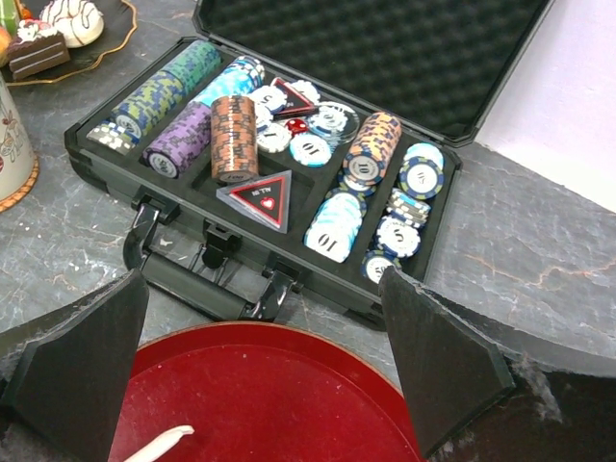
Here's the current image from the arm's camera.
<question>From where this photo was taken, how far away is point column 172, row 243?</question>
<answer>~14.3 inches.</answer>
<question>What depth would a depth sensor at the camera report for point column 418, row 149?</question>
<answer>~16.9 inches.</answer>
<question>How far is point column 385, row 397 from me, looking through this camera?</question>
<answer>~12.6 inches.</answer>
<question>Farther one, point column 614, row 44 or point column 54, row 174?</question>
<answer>Point column 614, row 44.</answer>
